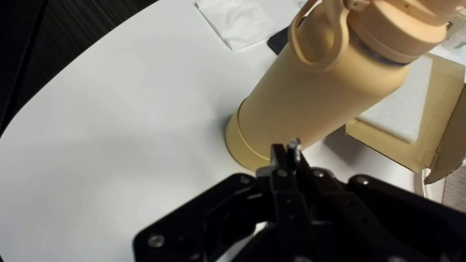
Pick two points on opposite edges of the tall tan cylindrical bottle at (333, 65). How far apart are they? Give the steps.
Actual size: about 8.7 cm
Endpoints: (290, 25), (375, 103)
Size in pixels = sqrt((375 - 290)^2 + (103 - 25)^2) = 115 px
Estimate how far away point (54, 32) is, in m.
1.13
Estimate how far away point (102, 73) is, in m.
0.33
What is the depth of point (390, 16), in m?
0.15
